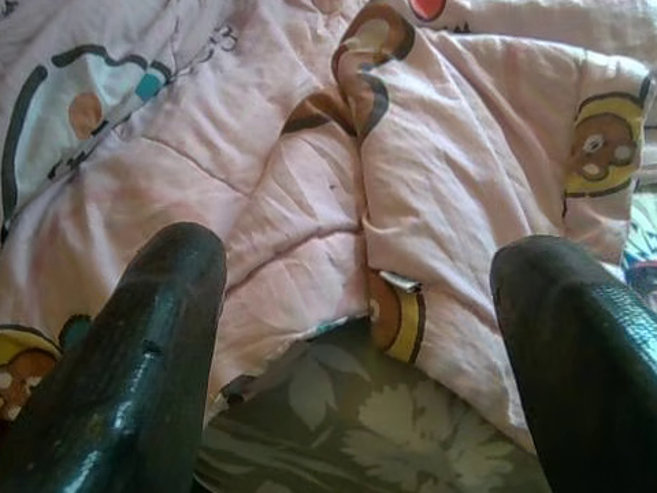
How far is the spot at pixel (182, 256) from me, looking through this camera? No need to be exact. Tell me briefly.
It's 3 inches away.
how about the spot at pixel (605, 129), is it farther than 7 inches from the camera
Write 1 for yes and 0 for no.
1
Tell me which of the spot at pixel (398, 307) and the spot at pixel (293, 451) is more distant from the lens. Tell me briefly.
The more distant is the spot at pixel (293, 451).
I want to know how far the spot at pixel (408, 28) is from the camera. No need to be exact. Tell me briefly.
18 inches, roughly.
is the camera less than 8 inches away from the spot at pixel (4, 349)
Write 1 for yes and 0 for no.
0
